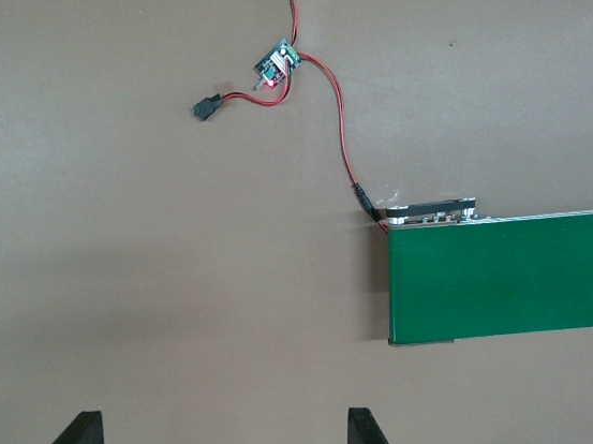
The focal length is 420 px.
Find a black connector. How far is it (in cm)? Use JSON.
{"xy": [209, 104], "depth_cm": 52.1}
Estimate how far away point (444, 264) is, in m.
0.510
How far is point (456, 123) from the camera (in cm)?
54.2
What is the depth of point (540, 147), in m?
0.550
